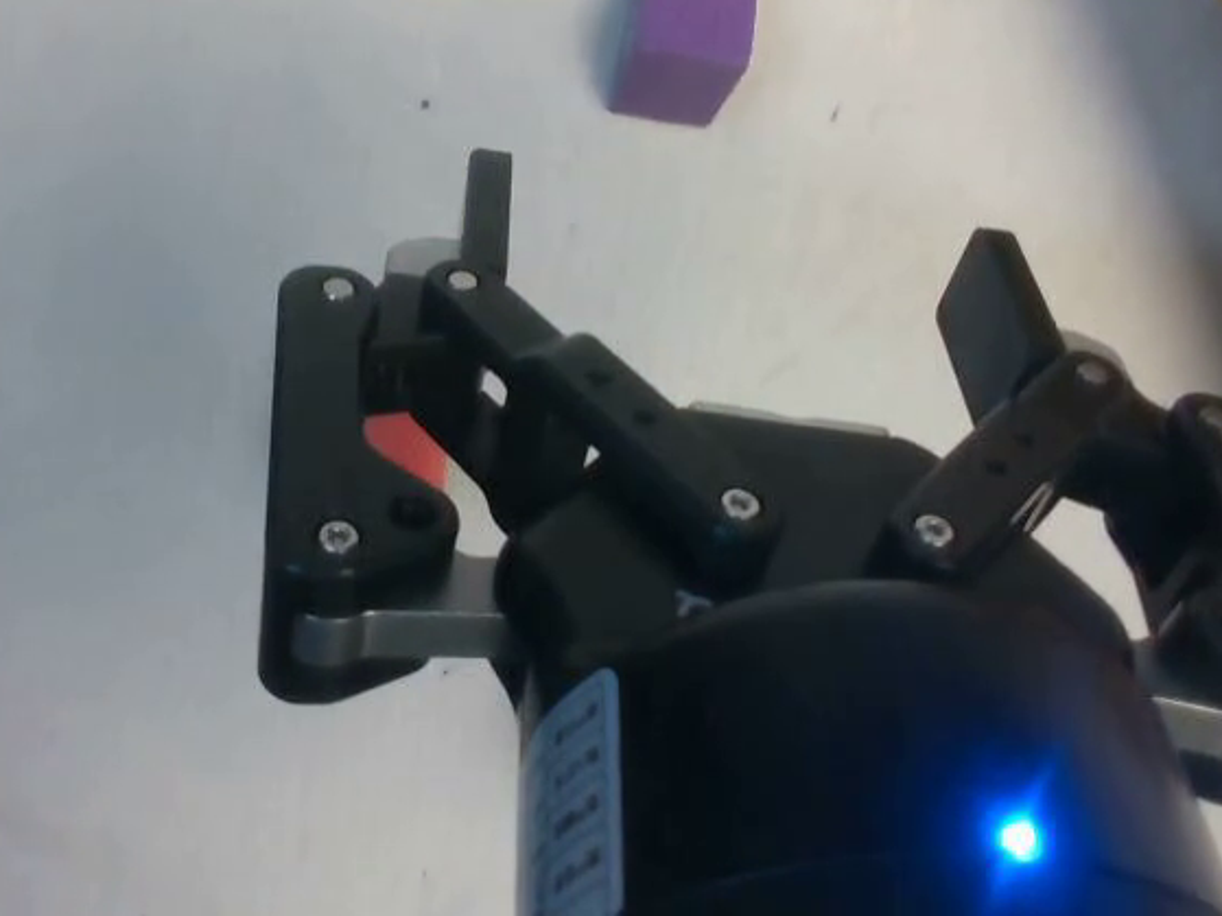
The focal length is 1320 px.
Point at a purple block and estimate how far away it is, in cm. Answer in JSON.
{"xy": [689, 42], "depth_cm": 32.6}
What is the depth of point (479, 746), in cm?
52.5
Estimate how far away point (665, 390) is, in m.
0.423
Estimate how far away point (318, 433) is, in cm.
15.5
